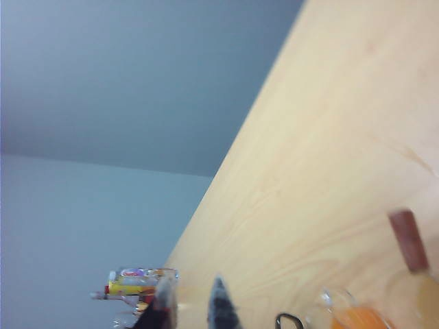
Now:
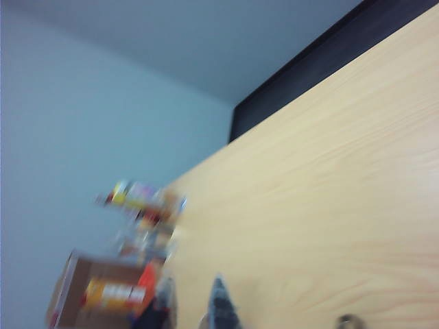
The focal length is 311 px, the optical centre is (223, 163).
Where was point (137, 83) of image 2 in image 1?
[126, 180]
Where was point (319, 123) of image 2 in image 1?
[245, 163]
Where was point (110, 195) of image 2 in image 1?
[107, 289]
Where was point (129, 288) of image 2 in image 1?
out of view
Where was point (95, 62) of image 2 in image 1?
[85, 173]
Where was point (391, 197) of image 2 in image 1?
[292, 202]
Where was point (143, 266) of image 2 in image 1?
out of view
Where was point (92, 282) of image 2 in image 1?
out of view
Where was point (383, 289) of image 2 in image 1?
[305, 284]
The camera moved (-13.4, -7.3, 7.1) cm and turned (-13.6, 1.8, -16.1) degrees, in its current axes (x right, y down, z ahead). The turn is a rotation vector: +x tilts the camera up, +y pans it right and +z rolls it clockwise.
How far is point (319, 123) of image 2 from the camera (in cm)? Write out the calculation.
Match in image 1: (245, 163)
Lens distortion: small
With the camera's turn undone = (245, 163) rotated by (13.6, -1.8, 16.1) degrees = (245, 94)
Parallax in x = 245 − 319 = -74 px
Pixels from centre = 245 − 223 = 22 px
Depth = (focal length × move right − pixels from centre × move ahead) / parallax = (311 × (-13.4) − 22 × 7.1) / (-74) = (-4167.4 − 156.2) / (-74) = -4323.6 / (-74) = 58.4 cm
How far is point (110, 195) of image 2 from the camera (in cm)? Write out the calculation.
Match in image 1: (107, 289)
Lens distortion: small
With the camera's turn undone = (107, 289) rotated by (13.6, -1.8, 16.1) degrees = (83, 175)
Parallax in x = 83 − 110 = -27 px
Pixels from centre = 83 − 223 = -140 px
Depth = (focal length × move right − pixels from centre × move ahead) / parallax = (311 × (-13.4) − (-140) × 7.1) / (-27) = (-4167.4 − (-994)) / (-27) = -3173.4 / (-27) = 117.5 cm
